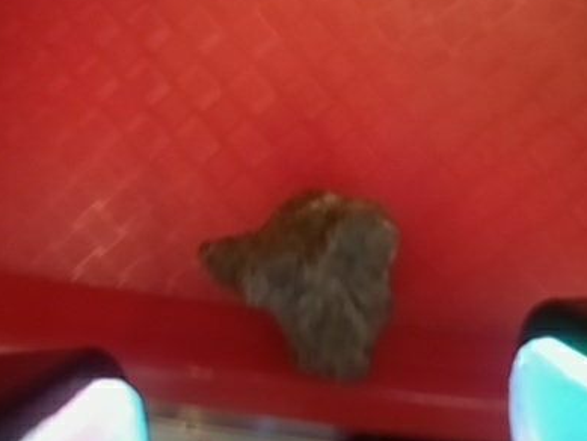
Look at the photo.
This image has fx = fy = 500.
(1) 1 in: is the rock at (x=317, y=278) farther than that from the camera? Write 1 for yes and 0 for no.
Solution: 1
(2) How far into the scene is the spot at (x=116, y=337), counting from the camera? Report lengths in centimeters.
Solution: 12 cm.
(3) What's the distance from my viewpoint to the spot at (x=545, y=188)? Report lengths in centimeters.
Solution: 10 cm.
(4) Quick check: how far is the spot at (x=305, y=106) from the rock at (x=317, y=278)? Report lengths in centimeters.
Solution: 4 cm.
